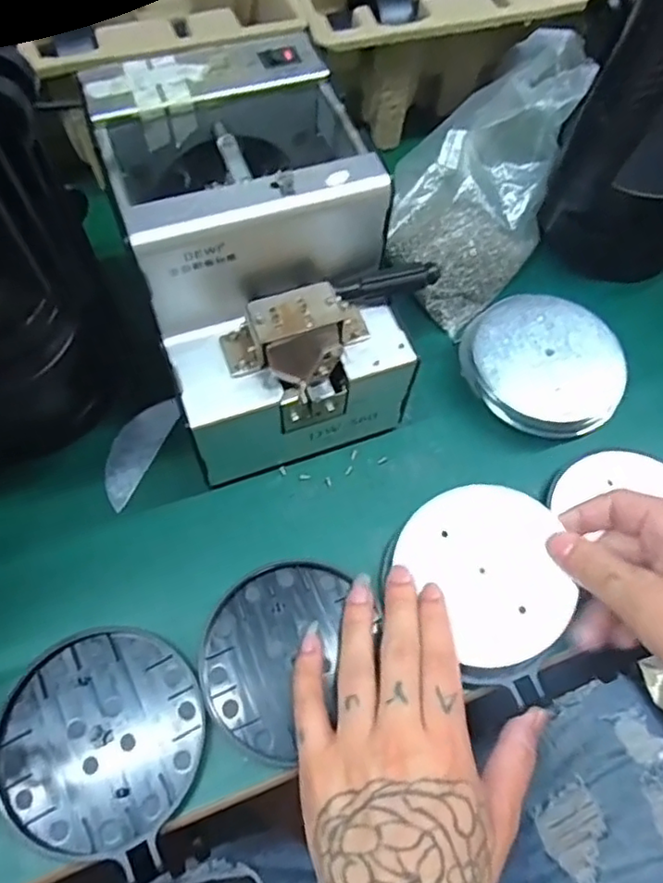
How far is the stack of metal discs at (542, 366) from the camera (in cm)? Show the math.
Edge pixels: (460, 366), (627, 366)
Actual size ≈ 10.9 cm
Size in the image = 627 - 460 = 167 px
Focal length ≈ 610 px
Distance from the camera = focal length × actual size / size in the image = 610 × 10.9 / 167 = 39.8 cm
